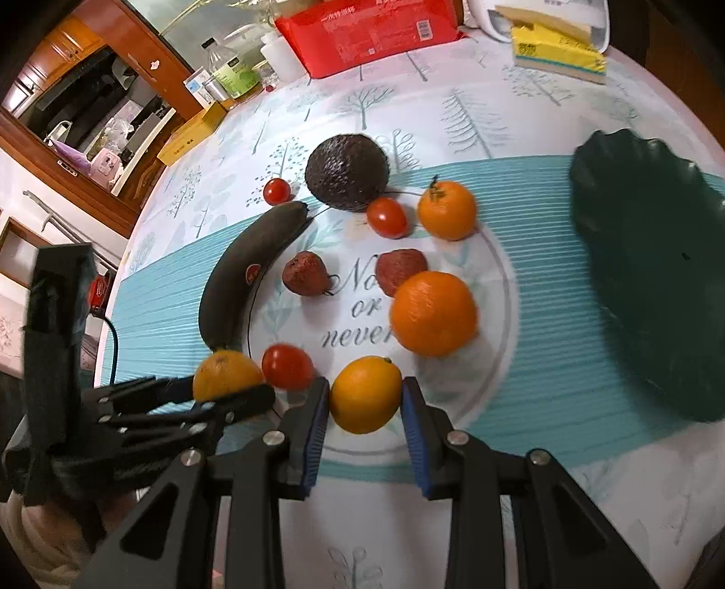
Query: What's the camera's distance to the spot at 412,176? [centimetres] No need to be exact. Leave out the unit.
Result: 21
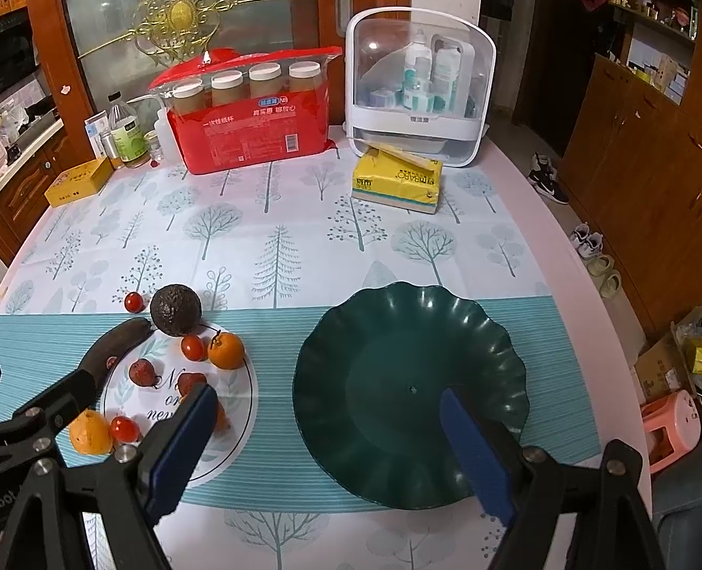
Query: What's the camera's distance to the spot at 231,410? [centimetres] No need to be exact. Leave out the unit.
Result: 29
